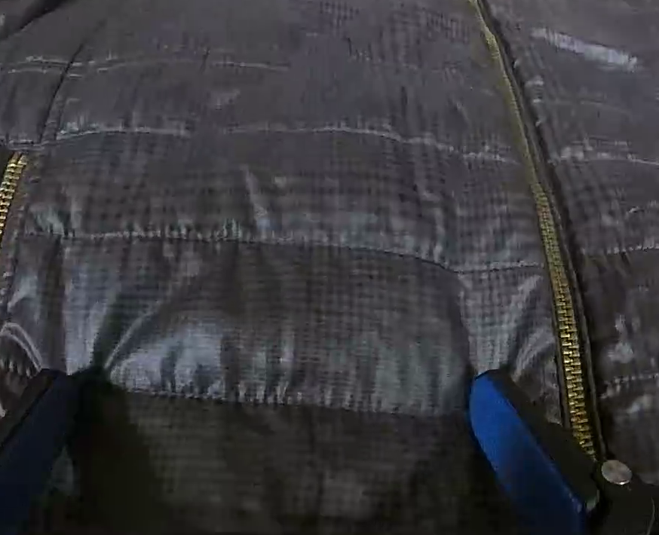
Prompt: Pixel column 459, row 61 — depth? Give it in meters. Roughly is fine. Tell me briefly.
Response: The distance between the lens and pixel column 459, row 61 is 0.15 m.

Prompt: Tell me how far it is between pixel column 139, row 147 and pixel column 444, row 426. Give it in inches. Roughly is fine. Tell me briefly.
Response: The estimated distance from pixel column 444, row 426 to pixel column 139, row 147 is 4 in.

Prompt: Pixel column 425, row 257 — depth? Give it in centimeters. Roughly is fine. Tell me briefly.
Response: From the viewpoint of this photo, pixel column 425, row 257 is 12 cm away.

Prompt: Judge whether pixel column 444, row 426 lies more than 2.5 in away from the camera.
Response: yes

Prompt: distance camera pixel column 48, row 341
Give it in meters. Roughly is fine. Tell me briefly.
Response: The camera is separated from pixel column 48, row 341 by 0.10 m.

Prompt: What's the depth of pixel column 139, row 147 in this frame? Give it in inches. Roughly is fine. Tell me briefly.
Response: The estimated depth of pixel column 139, row 147 from the camera is 5 in.

